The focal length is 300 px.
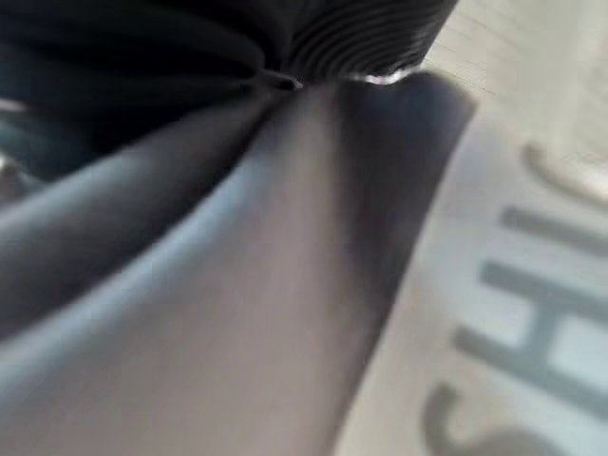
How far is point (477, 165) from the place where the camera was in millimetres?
64

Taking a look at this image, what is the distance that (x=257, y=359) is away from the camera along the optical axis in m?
0.040

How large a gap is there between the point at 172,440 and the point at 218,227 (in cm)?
2.6

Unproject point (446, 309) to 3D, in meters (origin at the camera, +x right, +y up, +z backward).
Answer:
(0.027, -0.012, -0.053)

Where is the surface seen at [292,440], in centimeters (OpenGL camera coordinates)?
(0.0, -2.6, -3.9)

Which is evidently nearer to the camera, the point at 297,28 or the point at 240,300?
the point at 240,300

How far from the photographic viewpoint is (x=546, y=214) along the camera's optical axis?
57 mm

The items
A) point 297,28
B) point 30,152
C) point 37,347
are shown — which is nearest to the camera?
point 37,347

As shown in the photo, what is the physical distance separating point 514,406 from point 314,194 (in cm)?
4.4

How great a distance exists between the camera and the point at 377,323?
52mm

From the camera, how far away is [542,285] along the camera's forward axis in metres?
0.052

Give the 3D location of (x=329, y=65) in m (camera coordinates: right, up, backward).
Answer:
(0.018, 0.083, -0.142)

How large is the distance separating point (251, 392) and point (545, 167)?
71 millimetres

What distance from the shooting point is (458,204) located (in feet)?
0.201

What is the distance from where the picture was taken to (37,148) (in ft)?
0.183

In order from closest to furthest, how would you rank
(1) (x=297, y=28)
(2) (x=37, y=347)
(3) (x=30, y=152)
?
(2) (x=37, y=347) → (3) (x=30, y=152) → (1) (x=297, y=28)

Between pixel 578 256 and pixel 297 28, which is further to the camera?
pixel 297 28

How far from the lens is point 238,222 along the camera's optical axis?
0.145 feet

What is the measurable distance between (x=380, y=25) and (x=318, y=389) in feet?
0.369

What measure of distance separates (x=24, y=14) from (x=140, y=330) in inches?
3.91

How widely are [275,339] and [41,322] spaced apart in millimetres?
29

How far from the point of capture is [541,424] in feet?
0.142
